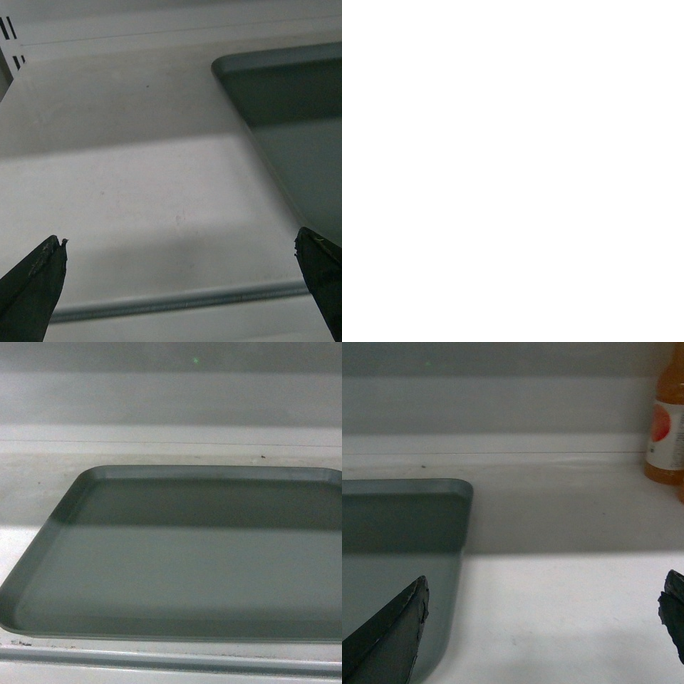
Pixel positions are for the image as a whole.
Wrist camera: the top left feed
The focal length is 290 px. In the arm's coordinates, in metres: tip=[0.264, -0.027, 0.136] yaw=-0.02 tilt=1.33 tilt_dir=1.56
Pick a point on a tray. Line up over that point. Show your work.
Tray: pixel (316, 142)
Going straight down, the gripper lands at: (176, 323)
Offset right in the picture ~ 0.130 m
Offset up in the picture ~ 0.135 m
Picture right, in the arm's axes = (cos(yaw), sin(yaw)) = (cos(-0.02), sin(-0.02)) = (1.000, -0.020)
Picture up, in the arm's axes = (-sin(yaw), cos(yaw)) = (0.020, 1.000)
Move = offset right * picture right + offset up * picture up = 0.130 * (1.000, -0.020) + 0.135 * (0.020, 1.000) = (0.133, 0.132) m
Goal = tip + move = (0.264, -0.027) + (0.133, 0.132) = (0.397, 0.105) m
Length of the move = sqrt(0.133**2 + 0.132**2) = 0.187 m
Lined up before moving (within 0.02 m)? 0.187 >= 0.02, so no
